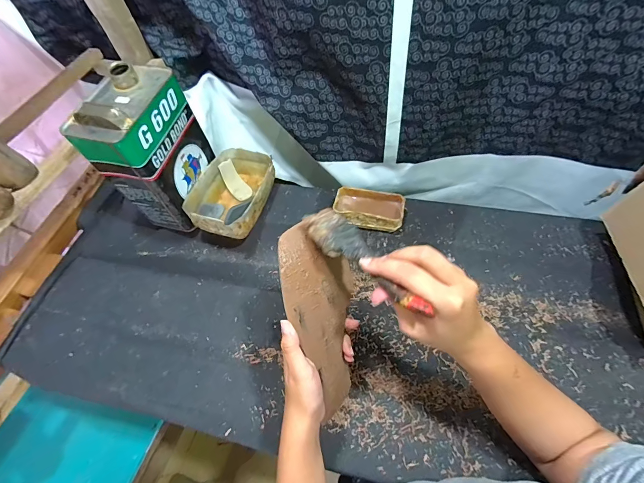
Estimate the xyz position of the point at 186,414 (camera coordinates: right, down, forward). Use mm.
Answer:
(-192, 247, 456)

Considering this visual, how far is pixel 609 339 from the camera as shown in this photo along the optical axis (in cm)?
48.1

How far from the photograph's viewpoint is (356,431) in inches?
16.83

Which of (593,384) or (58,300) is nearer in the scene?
(593,384)

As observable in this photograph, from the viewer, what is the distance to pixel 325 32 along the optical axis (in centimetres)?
55.5

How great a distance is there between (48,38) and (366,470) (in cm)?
114.2

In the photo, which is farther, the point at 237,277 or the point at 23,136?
the point at 23,136

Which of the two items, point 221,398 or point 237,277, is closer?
point 221,398

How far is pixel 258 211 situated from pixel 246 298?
0.538ft

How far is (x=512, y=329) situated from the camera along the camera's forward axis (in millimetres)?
489

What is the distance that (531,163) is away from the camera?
732 millimetres

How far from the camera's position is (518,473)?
38.8cm

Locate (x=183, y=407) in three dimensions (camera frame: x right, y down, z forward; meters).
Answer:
(-0.200, 0.240, 0.463)

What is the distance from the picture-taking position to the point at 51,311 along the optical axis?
567mm

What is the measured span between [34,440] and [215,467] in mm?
650

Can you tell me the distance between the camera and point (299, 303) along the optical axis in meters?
0.325

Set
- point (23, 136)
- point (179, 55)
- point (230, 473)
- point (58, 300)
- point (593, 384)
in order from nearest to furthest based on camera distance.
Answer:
point (593, 384) → point (58, 300) → point (179, 55) → point (23, 136) → point (230, 473)

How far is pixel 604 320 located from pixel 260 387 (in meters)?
0.552

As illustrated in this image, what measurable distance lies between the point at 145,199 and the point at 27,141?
0.626 metres

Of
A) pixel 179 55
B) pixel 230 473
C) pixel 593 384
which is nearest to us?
pixel 593 384

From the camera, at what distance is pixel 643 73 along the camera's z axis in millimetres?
548

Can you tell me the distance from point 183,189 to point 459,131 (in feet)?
1.882

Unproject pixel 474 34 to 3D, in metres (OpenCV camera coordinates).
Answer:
(0.250, -0.341, 0.524)
